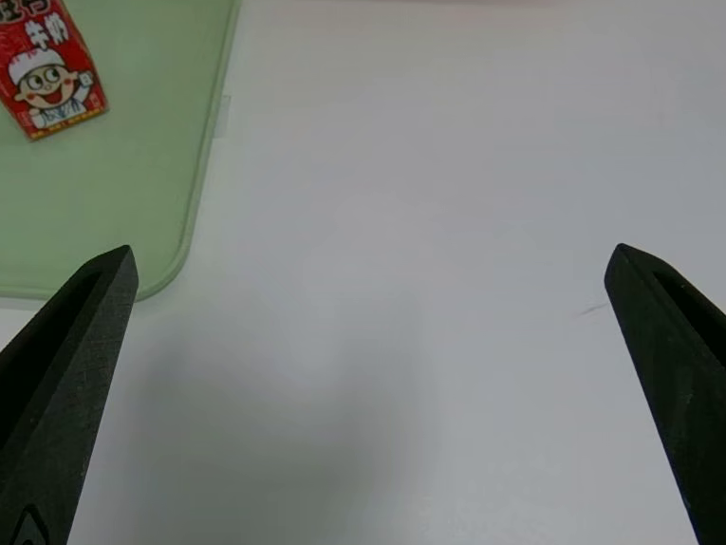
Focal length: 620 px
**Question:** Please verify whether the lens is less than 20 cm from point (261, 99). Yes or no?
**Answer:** no

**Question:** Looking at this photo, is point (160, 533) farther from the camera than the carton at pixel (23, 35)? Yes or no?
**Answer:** no

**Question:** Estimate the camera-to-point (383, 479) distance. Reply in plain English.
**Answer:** Point (383, 479) is at a depth of 25.8 cm.

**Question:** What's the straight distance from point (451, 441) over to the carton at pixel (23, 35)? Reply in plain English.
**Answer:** The segment joining point (451, 441) and the carton at pixel (23, 35) has a length of 27.1 cm.

